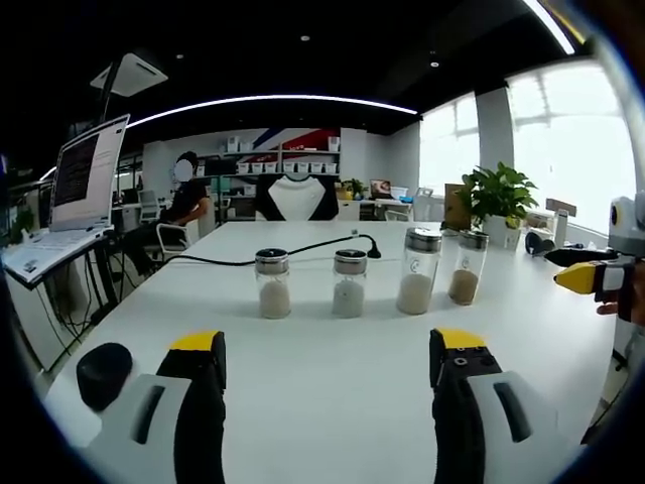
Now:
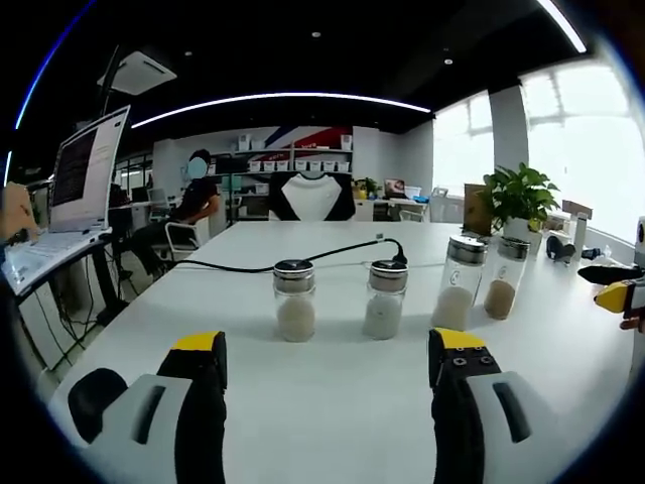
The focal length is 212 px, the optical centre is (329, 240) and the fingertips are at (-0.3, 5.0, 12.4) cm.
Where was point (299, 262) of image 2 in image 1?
[276, 251]
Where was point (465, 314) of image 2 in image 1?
[425, 297]
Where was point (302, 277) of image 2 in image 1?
[278, 261]
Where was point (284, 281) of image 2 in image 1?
[264, 265]
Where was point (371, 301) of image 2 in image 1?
[338, 285]
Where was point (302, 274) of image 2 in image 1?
[279, 259]
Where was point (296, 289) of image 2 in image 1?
[274, 272]
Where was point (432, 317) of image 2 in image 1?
[397, 300]
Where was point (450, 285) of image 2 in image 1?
[411, 273]
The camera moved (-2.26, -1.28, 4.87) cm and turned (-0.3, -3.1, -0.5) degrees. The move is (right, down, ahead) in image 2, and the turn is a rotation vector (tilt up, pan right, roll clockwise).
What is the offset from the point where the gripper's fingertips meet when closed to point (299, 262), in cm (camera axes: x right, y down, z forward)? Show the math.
Match in image 1: (276, 251)
Lens distortion: small
Corrected for the turn = (276, 251) rotated by (0.3, 3.1, 0.5) degrees = (288, 249)
Parallax in y = 249 - 262 = -13 px
Pixels from centre = 249 - 240 = 9 px
Depth = (focal length × move down - pixels from centre × move ahead) / parallax = (212 × (-1.28) - 9 × 4.87) / (-13) = (-271.36 - 43.83) / (-13) = -315.19 / (-13) = 24.2 cm
Right of the camera = (x - centre x) × depth / focal length = (299 - 329) × 24.2 / 212 = -3.4 cm
Down from the camera = (y - centre y) × depth / focal length = (262 - 240) × 24.2 / 212 = 2.5 cm
Offset = (right, down, depth) - fingertips = (-3.4, 2.5, 24.2) - (-0.3, 5.0, 12.4) = (-3.1, -2.5, 11.8) cm
Would closing now pinch that exact spot? no
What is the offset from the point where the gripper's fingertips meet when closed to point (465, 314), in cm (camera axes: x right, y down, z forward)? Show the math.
Match in image 1: (425, 297)
Lens distortion: too large to triangulate
Depth by eye ≈ 22.8 cm
Right of the camera ≈ 18.1 cm
Down from the camera ≈ 9.8 cm
Offset = (right, down, depth) - fingertips = (18.1, 9.8, 22.8) - (-0.3, 5.0, 12.4) = (18.4, 4.8, 10.4) cm
Would closing now pinch that exact spot? no
